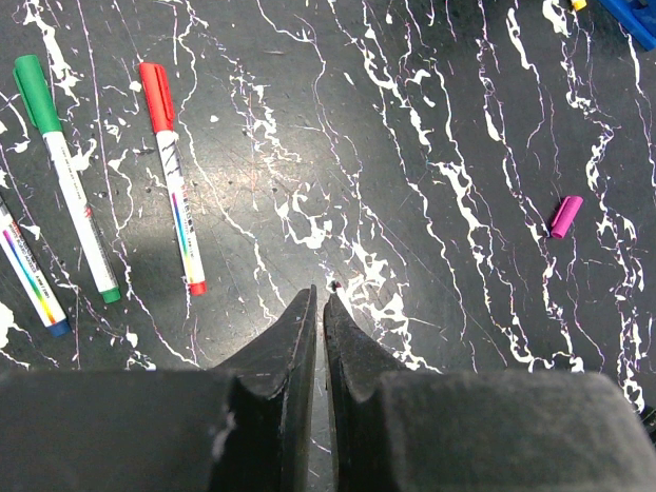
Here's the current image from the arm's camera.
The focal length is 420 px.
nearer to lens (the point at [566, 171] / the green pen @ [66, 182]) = green pen @ [66, 182]
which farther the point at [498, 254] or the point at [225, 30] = point at [498, 254]
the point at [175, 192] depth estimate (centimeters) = 24.7
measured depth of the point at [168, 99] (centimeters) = 24.4
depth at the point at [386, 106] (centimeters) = 31.0
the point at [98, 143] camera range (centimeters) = 24.1
